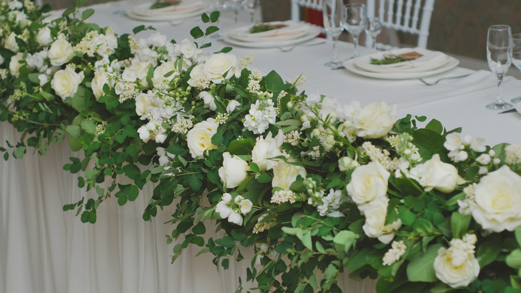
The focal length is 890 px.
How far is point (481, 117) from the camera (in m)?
2.109
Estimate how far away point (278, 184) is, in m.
1.692
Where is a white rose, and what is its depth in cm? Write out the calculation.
Location: (378, 220)
Edge pixels: (371, 201), (387, 243)
Size in the image = sqrt((387 - 371)**2 + (243 - 201)**2) = 45 px
Actual size ~ 7.7 cm
Depth = focal length * actual size / size in the image = 890 * 7.7 / 45 = 152.3 cm
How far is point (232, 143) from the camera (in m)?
1.795
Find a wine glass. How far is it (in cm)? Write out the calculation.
Location: (499, 59)
Edge pixels: (499, 25), (499, 109)
Size in the image = 109 - 25 = 84 px
Actual size ~ 19.7 cm
Depth = focal length * actual size / size in the image = 890 * 19.7 / 84 = 208.7 cm
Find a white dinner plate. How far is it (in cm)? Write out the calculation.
Location: (401, 76)
Edge pixels: (347, 69), (457, 65)
Size in the image = sqrt((457 - 347)**2 + (69 - 65)**2) = 110 px
Actual size ~ 30.3 cm
Depth = focal length * actual size / size in the image = 890 * 30.3 / 110 = 245.2 cm
